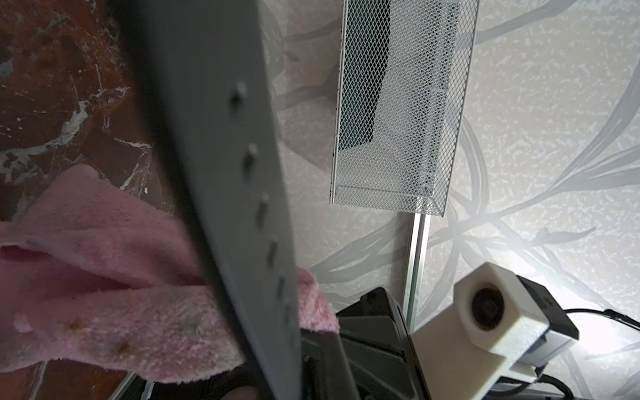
- How much distance separates the camera from pixel [315, 197]?
- approximately 64.5 centimeters
- Give the depth of pixel [11, 160] relative to the camera.
- approximately 20.3 centimeters
- Does pixel [29, 34] fall at a range of less than 50 centimeters from the camera? Answer yes or no.
- yes
- Depth estimate for pixel [46, 5], please.
- approximately 21.0 centimeters
- What's the z-distance of pixel [341, 378] from the camera?
- approximately 7.8 centimeters
- Depth to pixel [336, 336], please.
- approximately 9.7 centimeters
- What's the depth to pixel [293, 125]?
- approximately 60.1 centimeters
- Can you estimate how far pixel [11, 160] is from pixel [293, 125]?
- approximately 44.0 centimeters
